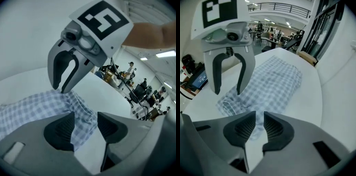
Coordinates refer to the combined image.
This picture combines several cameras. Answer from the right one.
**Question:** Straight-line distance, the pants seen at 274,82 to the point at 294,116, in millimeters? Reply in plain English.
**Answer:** Taking depth into account, the pants seen at 274,82 and the point at 294,116 are 169 millimeters apart.

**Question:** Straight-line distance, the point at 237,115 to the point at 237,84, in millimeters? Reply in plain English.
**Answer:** Taking depth into account, the point at 237,115 and the point at 237,84 are 68 millimeters apart.

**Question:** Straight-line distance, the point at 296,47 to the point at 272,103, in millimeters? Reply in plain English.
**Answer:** Taking depth into account, the point at 296,47 and the point at 272,103 are 4522 millimeters apart.

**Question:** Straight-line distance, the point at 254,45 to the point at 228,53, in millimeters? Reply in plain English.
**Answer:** Taking depth into account, the point at 254,45 and the point at 228,53 are 3484 millimeters apart.

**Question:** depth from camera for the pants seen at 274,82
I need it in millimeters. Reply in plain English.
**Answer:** The pants seen at 274,82 is at a depth of 240 millimeters.

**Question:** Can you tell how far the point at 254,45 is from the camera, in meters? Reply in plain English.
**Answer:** In camera coordinates, the point at 254,45 has a depth of 2.448 meters.

